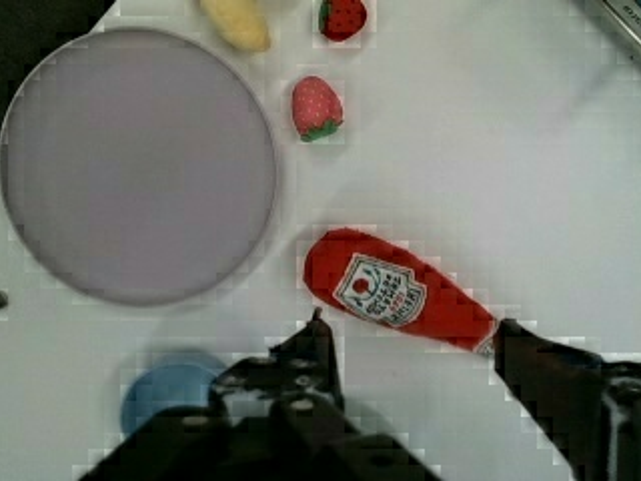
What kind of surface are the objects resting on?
They are resting on a smooth white surface.

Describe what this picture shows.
A black robotic gripper is positioned near a red ketchup bottle, with a plate, two strawberries, a yellow item and a blue object around it.

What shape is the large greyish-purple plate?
Round, like a circle

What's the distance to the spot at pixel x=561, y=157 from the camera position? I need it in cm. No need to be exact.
About 61cm.

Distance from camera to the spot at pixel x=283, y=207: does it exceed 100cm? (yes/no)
no

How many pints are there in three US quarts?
Six pints

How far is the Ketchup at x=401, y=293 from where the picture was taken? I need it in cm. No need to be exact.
The Ketchup at x=401, y=293 sits about 55cm away.

